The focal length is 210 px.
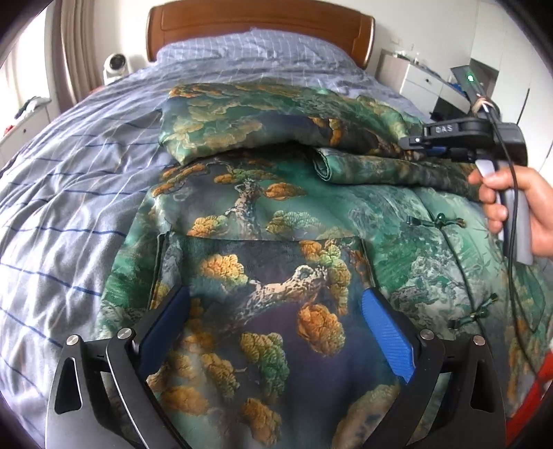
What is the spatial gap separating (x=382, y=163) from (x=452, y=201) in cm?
10.5

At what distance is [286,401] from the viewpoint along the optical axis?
71 millimetres

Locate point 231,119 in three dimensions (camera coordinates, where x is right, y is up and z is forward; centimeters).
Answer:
(-3.8, 9.7, 16.9)

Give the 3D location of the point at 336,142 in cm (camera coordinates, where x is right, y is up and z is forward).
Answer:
(6.2, 8.6, 19.4)

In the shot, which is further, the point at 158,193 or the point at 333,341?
the point at 158,193

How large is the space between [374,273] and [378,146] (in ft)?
0.55

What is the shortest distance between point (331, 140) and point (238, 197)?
0.372ft

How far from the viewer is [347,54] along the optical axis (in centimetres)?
112.2

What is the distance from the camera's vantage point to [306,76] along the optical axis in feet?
2.06

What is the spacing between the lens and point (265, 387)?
0.07 meters

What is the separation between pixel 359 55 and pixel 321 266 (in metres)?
1.91

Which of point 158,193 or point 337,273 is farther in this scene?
point 158,193

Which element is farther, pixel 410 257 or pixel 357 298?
pixel 410 257

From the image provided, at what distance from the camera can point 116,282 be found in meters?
0.10

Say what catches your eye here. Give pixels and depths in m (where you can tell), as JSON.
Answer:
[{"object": "white dresser", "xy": [414, 79], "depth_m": 1.055}, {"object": "curved wooden headboard", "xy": [259, 21]}, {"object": "patch pocket", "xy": [262, 277], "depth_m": 0.111}]

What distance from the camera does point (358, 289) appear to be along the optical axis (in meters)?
0.11

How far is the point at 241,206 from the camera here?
5.58 inches

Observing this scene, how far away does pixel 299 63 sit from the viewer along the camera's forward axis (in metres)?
0.91
